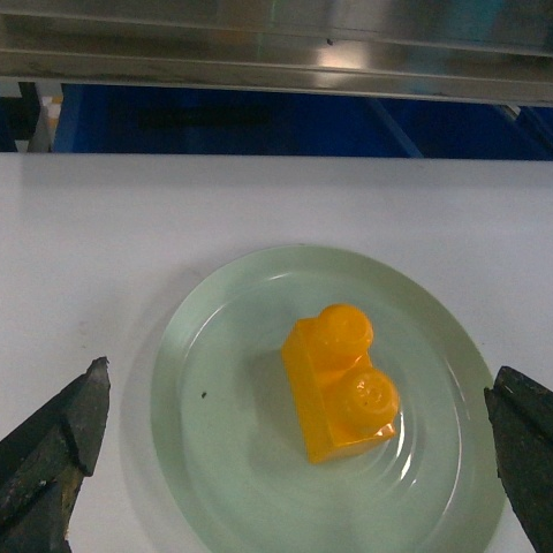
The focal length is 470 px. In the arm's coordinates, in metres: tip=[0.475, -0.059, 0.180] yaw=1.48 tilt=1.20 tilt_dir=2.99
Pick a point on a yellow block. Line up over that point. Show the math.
Yellow block: pixel (339, 386)
Going straight down, the gripper lands at: (235, 522)
Offset right in the image ~ 0.040 m
Offset up in the image ~ 0.046 m
Image right, in the arm's axes = (cos(yaw), sin(yaw)) = (cos(1.48), sin(1.48)) = (0.091, 0.996)
Image up, in the arm's axes = (-sin(yaw), cos(yaw)) = (-0.996, 0.091)
Move = offset right * image right + offset up * image up = 0.040 * (0.091, 0.996) + 0.046 * (-0.996, 0.091) = (-0.042, 0.044) m
Target = tip + move = (0.475, -0.059) + (-0.042, 0.044) = (0.433, -0.015) m
Distance to move = sqrt((-0.042)**2 + 0.044**2) = 0.061 m
Lined up already (within 0.02 m)? 0.061 >= 0.02, so no
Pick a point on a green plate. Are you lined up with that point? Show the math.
Green plate: pixel (221, 461)
Going straight down, the gripper lands at: (235, 522)
Offset right in the image ~ -0.007 m
Offset up in the image ~ 0.025 m
Image right, in the arm's axes = (cos(yaw), sin(yaw)) = (cos(1.48), sin(1.48)) = (0.091, 0.996)
Image up, in the arm's axes = (-sin(yaw), cos(yaw)) = (-0.996, 0.091)
Move = offset right * image right + offset up * image up = -0.007 * (0.091, 0.996) + 0.025 * (-0.996, 0.091) = (-0.026, -0.005) m
Target = tip + move = (0.475, -0.059) + (-0.026, -0.005) = (0.449, -0.064) m
Distance to move = sqrt((-0.026)**2 + (-0.005)**2) = 0.026 m
Lined up (within 0.02 m)? 0.026 >= 0.02, so no
